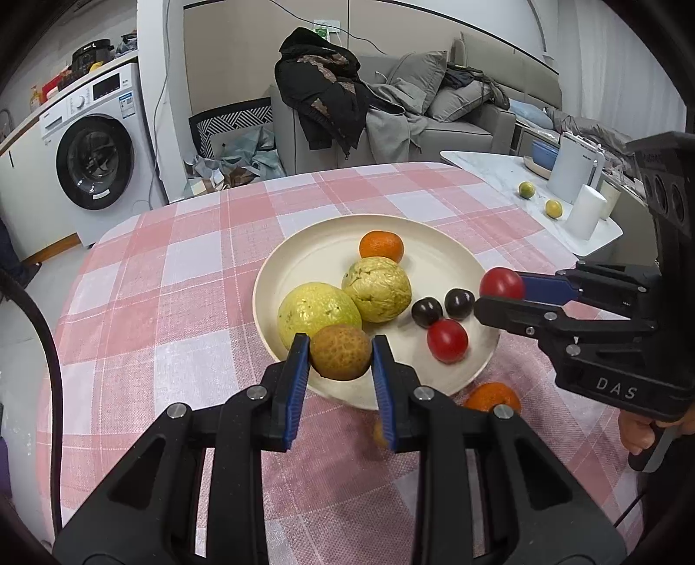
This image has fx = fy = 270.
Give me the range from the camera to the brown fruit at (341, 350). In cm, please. 10.9 cm, roughly.
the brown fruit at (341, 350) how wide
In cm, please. The brown fruit at (341, 350): about 2.7 cm.
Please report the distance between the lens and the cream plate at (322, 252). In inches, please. 10.0 in or so.
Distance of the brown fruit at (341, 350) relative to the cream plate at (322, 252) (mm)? Estimated: 156 mm.
